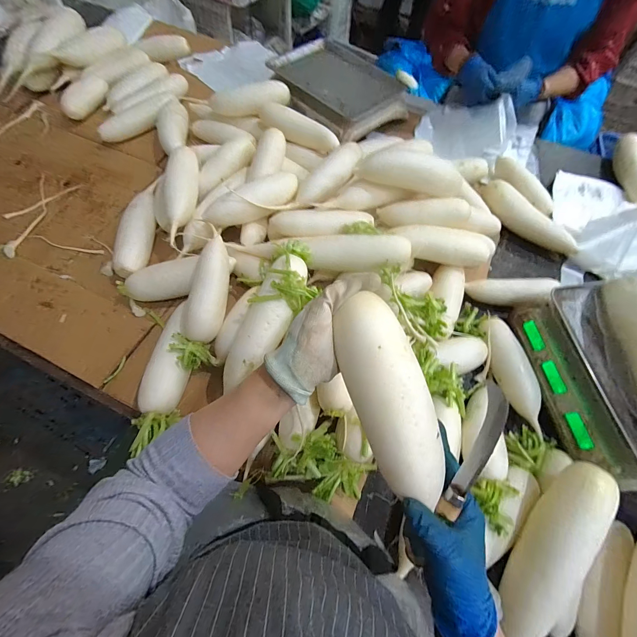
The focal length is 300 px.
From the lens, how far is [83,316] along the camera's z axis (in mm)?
606

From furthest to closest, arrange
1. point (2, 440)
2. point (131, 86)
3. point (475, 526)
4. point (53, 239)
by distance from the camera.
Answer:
1. point (2, 440)
2. point (131, 86)
3. point (53, 239)
4. point (475, 526)

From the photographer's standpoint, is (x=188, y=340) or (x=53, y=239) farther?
(x=53, y=239)

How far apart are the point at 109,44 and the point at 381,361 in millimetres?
1341

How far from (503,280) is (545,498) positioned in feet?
1.390

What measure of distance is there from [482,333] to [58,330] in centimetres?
83.5

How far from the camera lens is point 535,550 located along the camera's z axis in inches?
16.13

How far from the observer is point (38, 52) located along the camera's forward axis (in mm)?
840

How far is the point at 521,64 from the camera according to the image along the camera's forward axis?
0.804 meters

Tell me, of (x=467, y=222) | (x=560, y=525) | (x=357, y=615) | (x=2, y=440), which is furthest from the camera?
(x=2, y=440)

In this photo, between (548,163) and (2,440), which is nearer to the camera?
(548,163)

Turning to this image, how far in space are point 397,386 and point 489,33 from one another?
3.546ft

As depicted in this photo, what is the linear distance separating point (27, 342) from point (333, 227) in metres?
0.635

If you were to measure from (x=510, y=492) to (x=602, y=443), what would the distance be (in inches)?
7.36

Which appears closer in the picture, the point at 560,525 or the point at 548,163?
the point at 560,525

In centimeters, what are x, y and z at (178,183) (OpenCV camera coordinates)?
(-29.0, -27.9, 61.7)

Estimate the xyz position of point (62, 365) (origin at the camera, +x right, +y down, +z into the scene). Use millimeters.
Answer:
(-475, 86, 554)

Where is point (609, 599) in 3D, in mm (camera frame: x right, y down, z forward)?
(393, 380, 403)

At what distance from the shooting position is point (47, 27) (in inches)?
34.00

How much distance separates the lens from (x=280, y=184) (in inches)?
25.43

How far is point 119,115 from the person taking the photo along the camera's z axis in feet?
2.740

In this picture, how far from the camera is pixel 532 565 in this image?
40.5cm

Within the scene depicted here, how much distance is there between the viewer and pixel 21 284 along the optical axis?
666 millimetres
